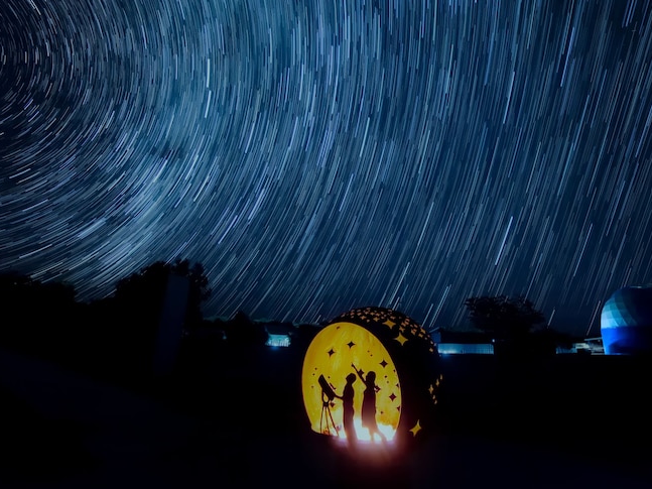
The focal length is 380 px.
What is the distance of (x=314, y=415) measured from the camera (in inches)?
354

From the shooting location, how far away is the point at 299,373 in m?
9.32

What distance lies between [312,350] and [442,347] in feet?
87.3

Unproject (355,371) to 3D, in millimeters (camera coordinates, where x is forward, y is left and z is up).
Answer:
(8555, -687, -2887)

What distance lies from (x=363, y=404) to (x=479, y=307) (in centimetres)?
5220

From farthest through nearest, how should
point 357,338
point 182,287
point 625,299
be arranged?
point 625,299
point 182,287
point 357,338

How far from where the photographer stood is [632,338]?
19.7 m

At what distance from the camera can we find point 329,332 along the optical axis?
349 inches

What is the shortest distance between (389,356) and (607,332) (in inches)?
842

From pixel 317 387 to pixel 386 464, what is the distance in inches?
175

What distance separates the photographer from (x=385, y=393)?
26.0ft

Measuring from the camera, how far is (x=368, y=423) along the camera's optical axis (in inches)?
277

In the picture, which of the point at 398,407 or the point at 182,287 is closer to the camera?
the point at 398,407

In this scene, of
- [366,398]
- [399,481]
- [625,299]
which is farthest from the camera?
[625,299]

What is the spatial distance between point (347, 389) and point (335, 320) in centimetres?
173

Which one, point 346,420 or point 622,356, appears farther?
point 622,356

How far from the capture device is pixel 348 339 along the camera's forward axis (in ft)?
28.9

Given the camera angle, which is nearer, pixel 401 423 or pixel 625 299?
pixel 401 423

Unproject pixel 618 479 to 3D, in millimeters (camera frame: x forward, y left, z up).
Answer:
(6264, -5206, -4199)

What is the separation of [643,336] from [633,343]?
0.66 m

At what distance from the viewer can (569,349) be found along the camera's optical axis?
3341 cm

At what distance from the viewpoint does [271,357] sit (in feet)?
54.1

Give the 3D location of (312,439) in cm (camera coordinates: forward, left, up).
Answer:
(896, 27, -457)
